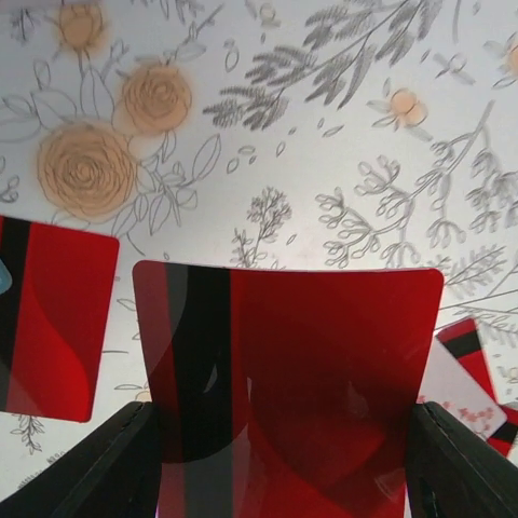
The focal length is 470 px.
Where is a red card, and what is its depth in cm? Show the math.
Position in the image: (40, 324)
Edge pixels: (27, 413), (53, 225)
Span in pixels = sqrt((53 - 27)**2 + (413 - 225)**2) = 190 px
Actual span ~ 8.5 cm
Depth = focal length * actual span / span in pixels = 470 * 8.5 / 190 = 21.0 cm
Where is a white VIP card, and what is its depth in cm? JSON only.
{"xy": [450, 387], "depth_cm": 22.5}
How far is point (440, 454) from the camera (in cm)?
7.5
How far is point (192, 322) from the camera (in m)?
0.09
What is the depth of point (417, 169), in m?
0.21
